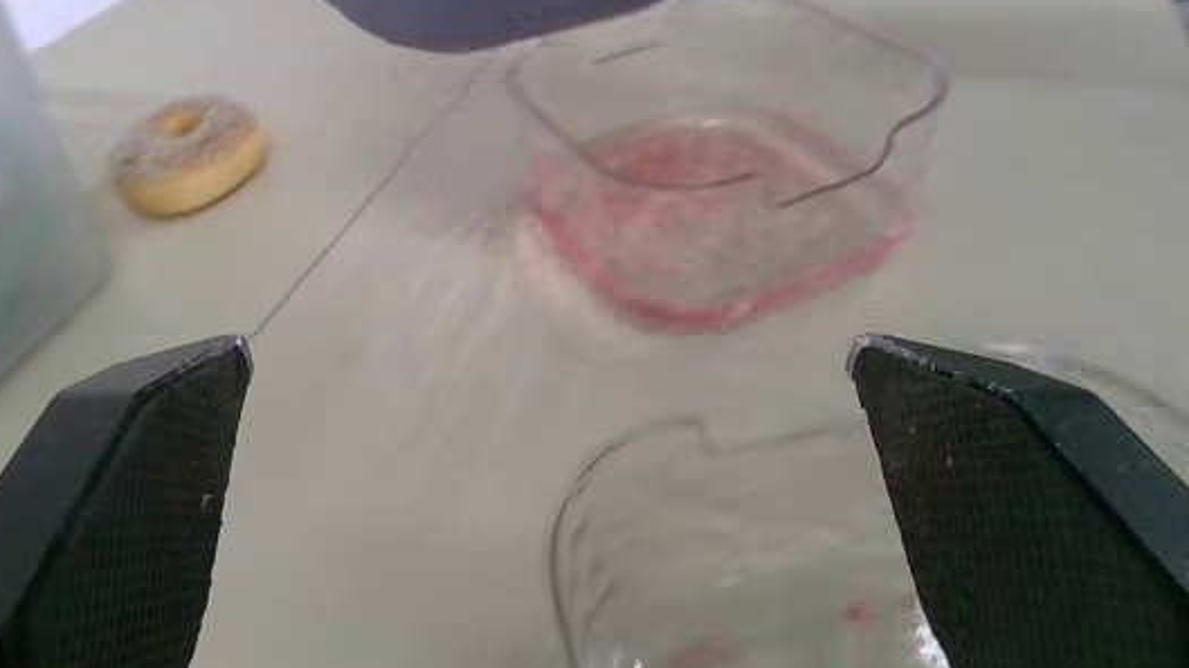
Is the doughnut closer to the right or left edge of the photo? Left.
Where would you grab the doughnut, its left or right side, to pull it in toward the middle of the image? Right.
